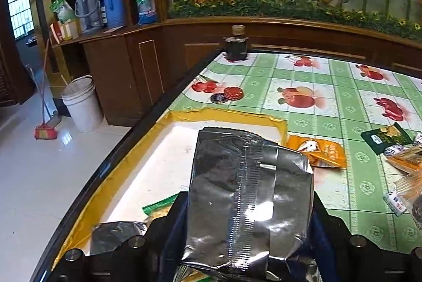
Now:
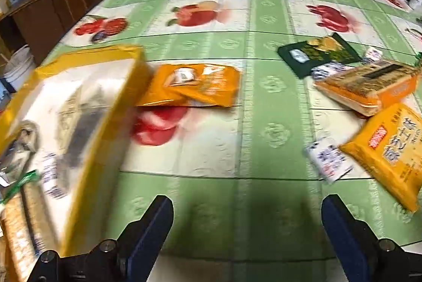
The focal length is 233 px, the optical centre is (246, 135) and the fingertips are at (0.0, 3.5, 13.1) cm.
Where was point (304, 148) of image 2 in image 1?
[384, 196]
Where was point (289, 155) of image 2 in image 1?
[376, 199]
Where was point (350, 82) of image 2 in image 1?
[408, 157]
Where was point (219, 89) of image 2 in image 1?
[336, 157]
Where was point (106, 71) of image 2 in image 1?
[256, 131]
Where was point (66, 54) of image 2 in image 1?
[210, 108]
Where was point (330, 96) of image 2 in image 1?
[395, 166]
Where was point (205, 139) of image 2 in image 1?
[328, 187]
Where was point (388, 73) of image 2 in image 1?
out of view
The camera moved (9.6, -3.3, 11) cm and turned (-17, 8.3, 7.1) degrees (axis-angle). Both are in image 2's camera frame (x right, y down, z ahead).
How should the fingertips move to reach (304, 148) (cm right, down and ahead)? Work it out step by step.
Match in image 1: (384, 196)
Lens distortion: too large to triangulate
Depth by eye ≈ 17.9 cm
Right of the camera = (x - centre x) * depth / focal length = (304 - 246) * 17.9 / 233 = 4.5 cm
Down from the camera = (y - centre y) * depth / focal length = (148 - 135) * 17.9 / 233 = 1.0 cm
From the fingertips = (right, down, depth) - fingertips = (4.5, 1.0, 17.9) - (0.0, 3.5, 13.1) = (4.5, -2.5, 4.8) cm
Between the fingers? no
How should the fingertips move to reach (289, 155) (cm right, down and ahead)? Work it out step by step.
Match in image 1: (376, 199)
Lens distortion: too large to triangulate
Depth by eye ≈ 17.5 cm
Right of the camera = (x - centre x) * depth / focal length = (289 - 246) * 17.5 / 233 = 3.2 cm
Down from the camera = (y - centre y) * depth / focal length = (155 - 135) * 17.5 / 233 = 1.5 cm
From the fingertips = (right, down, depth) - fingertips = (3.2, 1.5, 17.5) - (0.0, 3.5, 13.1) = (3.2, -2.0, 4.4) cm
Between the fingers? no
